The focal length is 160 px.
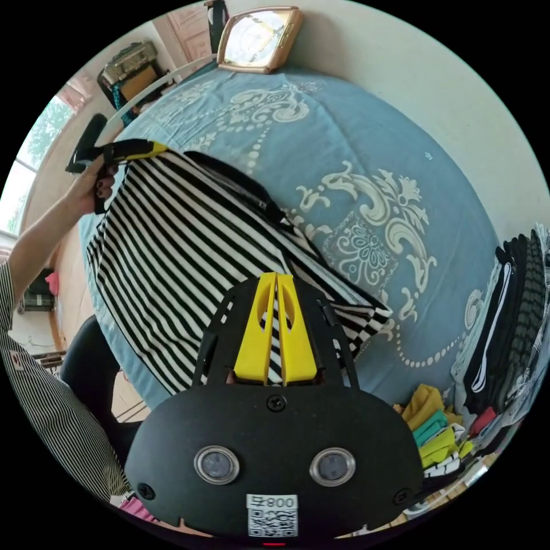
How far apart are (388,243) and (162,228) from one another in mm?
417

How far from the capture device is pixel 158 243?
0.254 metres

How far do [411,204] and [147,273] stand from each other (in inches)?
21.01

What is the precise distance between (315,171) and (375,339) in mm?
312

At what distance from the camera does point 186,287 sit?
0.799ft

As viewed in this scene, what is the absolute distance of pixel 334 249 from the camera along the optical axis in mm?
244

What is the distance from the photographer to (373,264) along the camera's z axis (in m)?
0.238

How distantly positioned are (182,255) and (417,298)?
1.397ft

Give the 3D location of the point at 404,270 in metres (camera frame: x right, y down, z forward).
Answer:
(0.219, -0.017, 0.233)

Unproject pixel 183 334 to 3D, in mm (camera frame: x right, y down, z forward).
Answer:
(-162, 92, 238)

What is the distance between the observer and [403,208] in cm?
23.6

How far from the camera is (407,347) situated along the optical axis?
22.2 cm

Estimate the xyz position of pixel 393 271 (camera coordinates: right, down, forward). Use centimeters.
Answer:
(19.6, -1.6, 23.5)

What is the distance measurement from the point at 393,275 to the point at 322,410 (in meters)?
0.269

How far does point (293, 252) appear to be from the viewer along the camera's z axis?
22.3 centimetres

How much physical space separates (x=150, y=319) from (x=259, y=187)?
304 millimetres

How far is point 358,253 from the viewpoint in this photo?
0.240 metres

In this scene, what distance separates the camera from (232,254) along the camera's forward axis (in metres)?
0.241
